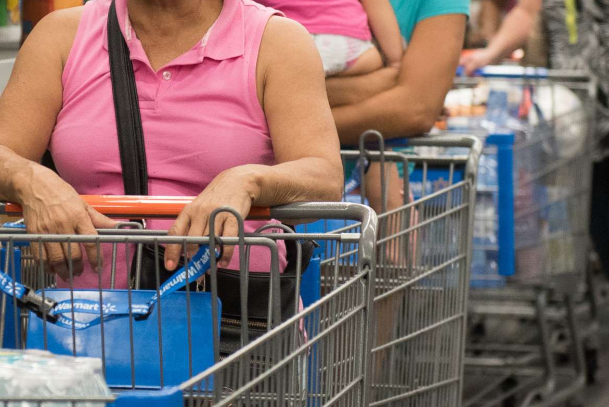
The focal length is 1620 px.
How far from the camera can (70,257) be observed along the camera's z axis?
2188 mm

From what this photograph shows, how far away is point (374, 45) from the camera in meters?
3.53

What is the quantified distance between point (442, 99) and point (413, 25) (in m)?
0.18

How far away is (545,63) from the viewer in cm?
583

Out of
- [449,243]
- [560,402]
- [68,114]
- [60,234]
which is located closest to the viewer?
[60,234]

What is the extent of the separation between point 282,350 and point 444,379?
118cm

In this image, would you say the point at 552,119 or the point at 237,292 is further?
the point at 552,119

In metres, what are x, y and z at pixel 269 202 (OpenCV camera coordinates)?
(-0.05, 0.00, 2.34)

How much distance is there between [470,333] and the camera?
224 inches

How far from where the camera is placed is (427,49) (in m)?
3.49

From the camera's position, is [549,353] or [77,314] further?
[549,353]

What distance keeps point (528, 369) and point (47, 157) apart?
2.88 m

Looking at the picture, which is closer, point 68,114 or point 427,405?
point 68,114

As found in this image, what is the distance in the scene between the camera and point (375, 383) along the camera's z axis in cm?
293

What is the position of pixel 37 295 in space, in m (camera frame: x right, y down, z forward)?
(-0.35, 0.12, 2.12)

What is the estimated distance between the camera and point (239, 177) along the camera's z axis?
226 cm

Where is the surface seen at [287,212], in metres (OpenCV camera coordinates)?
(-0.02, 0.01, 2.32)

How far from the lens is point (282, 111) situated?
251 cm

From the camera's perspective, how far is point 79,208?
2203 mm

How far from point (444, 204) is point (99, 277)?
3.81ft

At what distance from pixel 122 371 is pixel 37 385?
0.50 metres

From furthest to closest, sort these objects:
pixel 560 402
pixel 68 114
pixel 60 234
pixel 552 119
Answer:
1. pixel 560 402
2. pixel 552 119
3. pixel 68 114
4. pixel 60 234

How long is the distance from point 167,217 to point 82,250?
0.44ft
